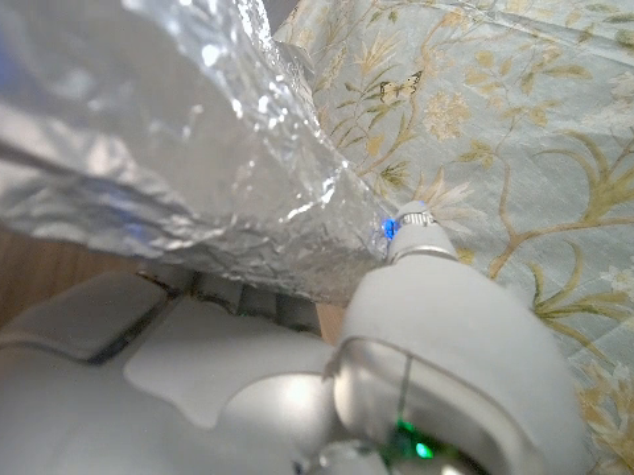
Find out if point (519, 132) is farther than 25 centimetres from the camera -> Yes
Estimate the true distance between point (396, 156) and point (564, 202). -> Around 25.0 centimetres
Determine the distance from point (515, 188) to point (536, 235). -> Around 7.0 centimetres
Give me the range from the camera to point (382, 189). -> Around 57.8 centimetres
